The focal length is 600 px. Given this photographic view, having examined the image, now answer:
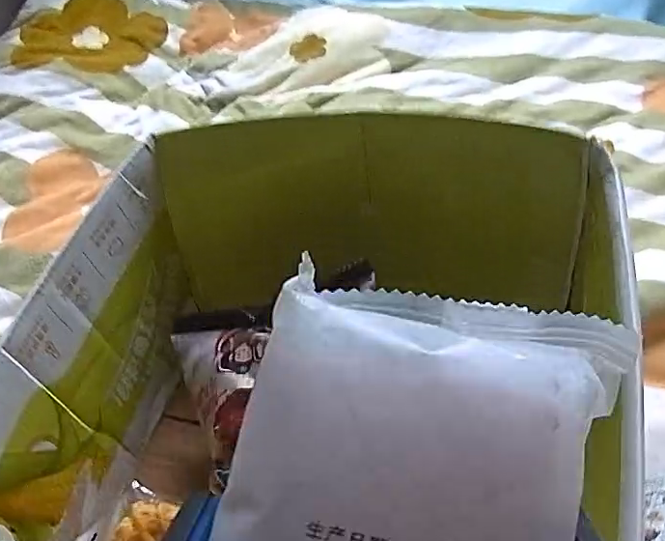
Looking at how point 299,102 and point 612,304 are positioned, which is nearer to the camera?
point 612,304

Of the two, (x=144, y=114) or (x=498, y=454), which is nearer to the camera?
(x=498, y=454)

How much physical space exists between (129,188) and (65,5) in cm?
99.1

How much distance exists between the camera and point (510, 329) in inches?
4.27

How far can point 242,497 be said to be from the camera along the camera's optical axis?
93 millimetres

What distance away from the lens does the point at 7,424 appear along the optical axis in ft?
0.751

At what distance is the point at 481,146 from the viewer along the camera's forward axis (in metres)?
0.293

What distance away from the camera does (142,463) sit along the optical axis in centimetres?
31.0

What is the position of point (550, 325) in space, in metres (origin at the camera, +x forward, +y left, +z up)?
(0.110, -0.043, -0.010)

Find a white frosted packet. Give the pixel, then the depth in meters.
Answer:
(405, 526), 0.085 meters

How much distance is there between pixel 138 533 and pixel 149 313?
0.125 metres

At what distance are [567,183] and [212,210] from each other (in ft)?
0.650

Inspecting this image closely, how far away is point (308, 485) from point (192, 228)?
0.910 feet

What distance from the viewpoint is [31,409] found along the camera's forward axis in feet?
0.799

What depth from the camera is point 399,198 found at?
1.066 feet

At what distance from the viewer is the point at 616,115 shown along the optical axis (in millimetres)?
781

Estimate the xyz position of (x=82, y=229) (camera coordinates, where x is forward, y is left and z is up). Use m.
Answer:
(0.279, 0.125, 0.023)

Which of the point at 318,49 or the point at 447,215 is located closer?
the point at 447,215
